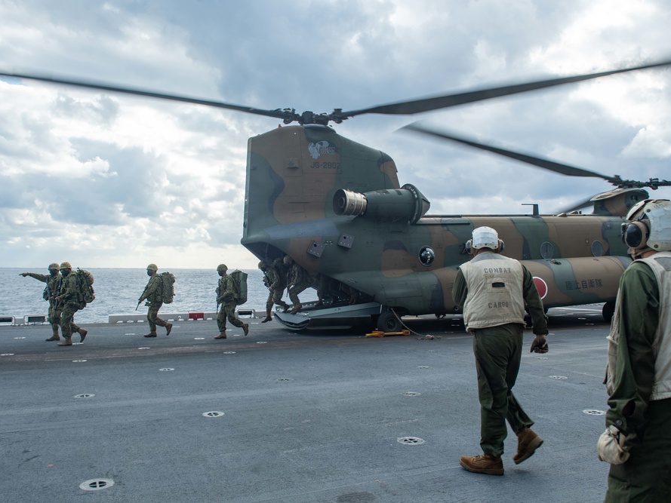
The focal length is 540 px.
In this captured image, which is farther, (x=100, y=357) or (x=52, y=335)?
(x=52, y=335)

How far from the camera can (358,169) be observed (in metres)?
12.8

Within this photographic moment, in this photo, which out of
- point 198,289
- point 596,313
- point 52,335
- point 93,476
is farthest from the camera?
point 198,289

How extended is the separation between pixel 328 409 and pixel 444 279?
7736 millimetres

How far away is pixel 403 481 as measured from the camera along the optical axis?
3.74 m

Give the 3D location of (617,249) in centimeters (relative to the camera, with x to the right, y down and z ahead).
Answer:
(808, -4, 1555)

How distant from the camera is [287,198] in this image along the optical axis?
1226cm

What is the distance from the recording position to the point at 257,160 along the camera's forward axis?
12.3 meters

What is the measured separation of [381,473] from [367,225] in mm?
8844

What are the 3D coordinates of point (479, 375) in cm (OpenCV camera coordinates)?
(109, 94, 407)

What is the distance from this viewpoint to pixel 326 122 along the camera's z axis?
12225 millimetres

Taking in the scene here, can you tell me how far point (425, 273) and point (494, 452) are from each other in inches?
357

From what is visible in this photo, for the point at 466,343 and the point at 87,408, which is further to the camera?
the point at 466,343

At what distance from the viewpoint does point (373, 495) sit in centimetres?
352

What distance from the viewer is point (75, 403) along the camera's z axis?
5.83 meters

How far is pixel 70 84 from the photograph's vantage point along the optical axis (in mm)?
8041

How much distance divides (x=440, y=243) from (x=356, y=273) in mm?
2417

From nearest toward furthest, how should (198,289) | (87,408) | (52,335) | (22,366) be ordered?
(87,408)
(22,366)
(52,335)
(198,289)

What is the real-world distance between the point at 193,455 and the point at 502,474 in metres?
2.35

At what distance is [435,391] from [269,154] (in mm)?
7520

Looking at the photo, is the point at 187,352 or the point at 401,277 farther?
the point at 401,277

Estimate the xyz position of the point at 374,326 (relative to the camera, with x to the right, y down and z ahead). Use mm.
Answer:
(955, 1837, 13116)

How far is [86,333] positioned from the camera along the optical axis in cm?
1149
